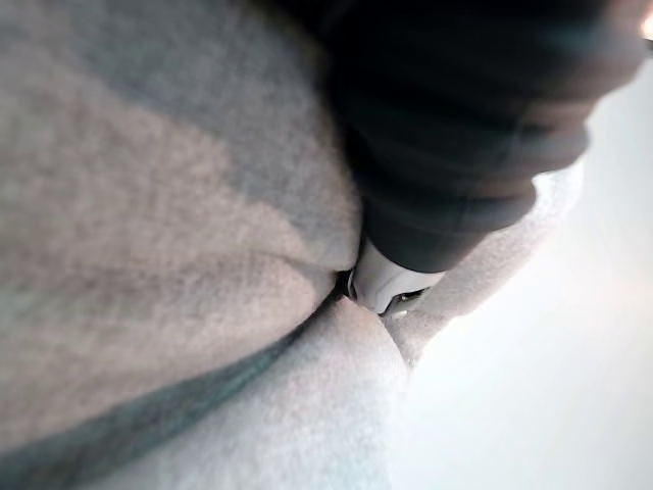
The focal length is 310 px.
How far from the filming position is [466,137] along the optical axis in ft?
0.151

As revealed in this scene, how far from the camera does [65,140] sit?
0.035 m

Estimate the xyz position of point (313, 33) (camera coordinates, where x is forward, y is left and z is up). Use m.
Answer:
(0.048, 0.003, 0.034)

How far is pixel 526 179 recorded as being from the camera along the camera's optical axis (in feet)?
0.174

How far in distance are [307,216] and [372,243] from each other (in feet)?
0.048

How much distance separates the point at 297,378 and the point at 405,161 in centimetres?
5.1

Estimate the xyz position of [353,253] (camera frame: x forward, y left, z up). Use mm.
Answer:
(69, -4, 0)

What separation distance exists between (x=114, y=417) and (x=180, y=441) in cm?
1.1

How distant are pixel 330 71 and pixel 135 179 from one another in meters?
0.034

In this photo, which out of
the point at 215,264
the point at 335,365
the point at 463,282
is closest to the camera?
the point at 215,264

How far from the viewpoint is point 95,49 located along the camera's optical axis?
0.140 ft

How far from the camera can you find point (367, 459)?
7.1 cm

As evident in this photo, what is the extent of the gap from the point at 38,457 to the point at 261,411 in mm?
33

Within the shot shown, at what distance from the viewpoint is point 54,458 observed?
0.040 metres

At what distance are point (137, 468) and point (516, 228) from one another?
9.9cm

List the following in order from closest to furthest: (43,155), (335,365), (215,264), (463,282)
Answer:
1. (43,155)
2. (215,264)
3. (335,365)
4. (463,282)

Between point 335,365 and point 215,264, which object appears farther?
point 335,365

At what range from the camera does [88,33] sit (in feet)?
0.137

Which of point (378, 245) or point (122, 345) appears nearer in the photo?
point (122, 345)

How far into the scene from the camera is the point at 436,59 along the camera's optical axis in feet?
0.137

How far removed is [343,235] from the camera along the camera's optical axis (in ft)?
0.214

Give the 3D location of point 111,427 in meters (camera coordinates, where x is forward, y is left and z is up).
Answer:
(0.046, 0.033, -0.026)
